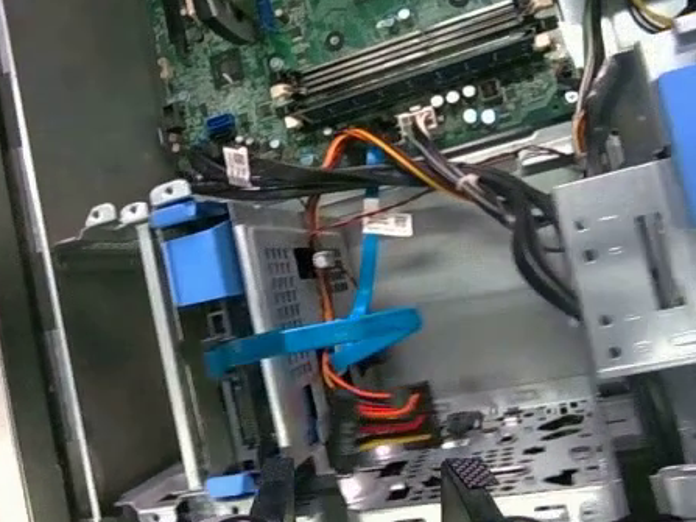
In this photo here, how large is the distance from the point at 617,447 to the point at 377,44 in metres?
0.256

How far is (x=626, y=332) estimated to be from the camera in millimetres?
189

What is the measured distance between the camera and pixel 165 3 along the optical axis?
0.396 m

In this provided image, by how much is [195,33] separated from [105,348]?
213mm

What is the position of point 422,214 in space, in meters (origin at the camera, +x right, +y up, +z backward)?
(0.045, 0.028, -0.374)

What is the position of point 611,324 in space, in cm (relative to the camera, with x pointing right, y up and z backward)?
(8.0, -2.0, -19.1)

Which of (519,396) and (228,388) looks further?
(519,396)

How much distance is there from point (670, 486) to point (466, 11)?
0.861ft

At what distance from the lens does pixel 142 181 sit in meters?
0.354

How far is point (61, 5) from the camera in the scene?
12.06 inches

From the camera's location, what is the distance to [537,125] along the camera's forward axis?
0.340 meters

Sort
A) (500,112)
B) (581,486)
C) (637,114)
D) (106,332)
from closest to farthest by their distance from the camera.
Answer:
(581,486) → (637,114) → (106,332) → (500,112)

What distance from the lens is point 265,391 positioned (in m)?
0.246

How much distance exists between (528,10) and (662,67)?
6.06 inches

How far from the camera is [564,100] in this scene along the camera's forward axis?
330mm

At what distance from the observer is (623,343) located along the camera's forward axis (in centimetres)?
19.0

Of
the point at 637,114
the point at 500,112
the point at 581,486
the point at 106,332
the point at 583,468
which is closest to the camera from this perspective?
the point at 581,486

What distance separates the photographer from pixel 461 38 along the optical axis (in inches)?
13.33

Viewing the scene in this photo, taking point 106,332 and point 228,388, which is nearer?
point 228,388

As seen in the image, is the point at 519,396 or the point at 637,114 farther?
the point at 519,396

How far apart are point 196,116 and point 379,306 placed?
0.557ft

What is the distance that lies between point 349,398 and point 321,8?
262 millimetres

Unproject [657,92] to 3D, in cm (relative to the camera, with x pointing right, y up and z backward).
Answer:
(9.2, 5.0, -18.2)
